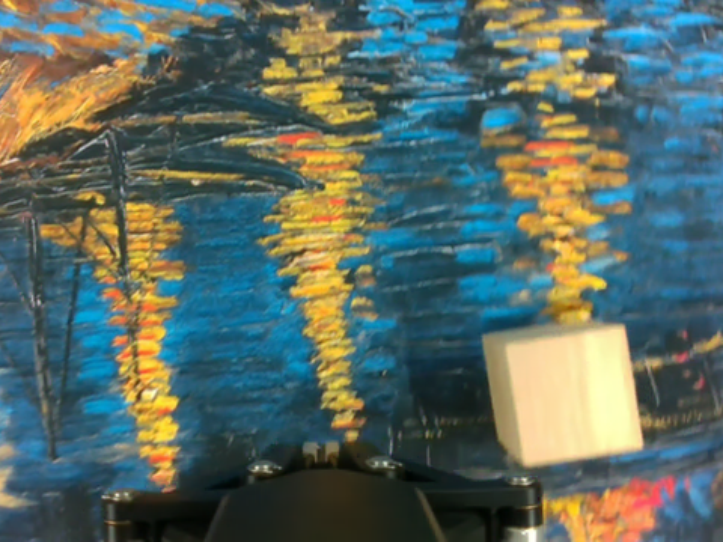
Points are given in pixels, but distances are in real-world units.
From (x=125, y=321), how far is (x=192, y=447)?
8.5cm

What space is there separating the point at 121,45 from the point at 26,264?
0.14 m

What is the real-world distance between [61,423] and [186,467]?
7.9 centimetres

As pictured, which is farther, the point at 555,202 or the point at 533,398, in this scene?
the point at 555,202

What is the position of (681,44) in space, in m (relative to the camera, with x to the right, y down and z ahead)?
(0.185, -0.131, 0.407)

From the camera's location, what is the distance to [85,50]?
0.40 metres

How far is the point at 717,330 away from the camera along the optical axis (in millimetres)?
404

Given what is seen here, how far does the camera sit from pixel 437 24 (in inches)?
15.94

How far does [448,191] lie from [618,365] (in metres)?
0.13

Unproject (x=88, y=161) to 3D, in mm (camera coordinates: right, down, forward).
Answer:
(-163, -65, 400)

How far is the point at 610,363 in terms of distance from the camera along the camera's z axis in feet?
1.13

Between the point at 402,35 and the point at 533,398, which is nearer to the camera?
the point at 533,398

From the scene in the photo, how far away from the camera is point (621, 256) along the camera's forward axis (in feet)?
1.33

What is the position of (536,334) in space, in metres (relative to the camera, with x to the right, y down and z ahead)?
(0.091, 0.033, 0.359)

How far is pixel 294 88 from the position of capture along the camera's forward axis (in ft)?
1.32

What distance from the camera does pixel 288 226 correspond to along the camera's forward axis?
0.40 m

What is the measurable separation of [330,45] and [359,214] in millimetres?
101

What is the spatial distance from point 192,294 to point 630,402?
0.805 ft

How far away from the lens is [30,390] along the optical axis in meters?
0.40

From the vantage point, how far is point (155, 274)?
399mm

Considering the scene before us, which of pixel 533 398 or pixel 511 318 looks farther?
pixel 511 318
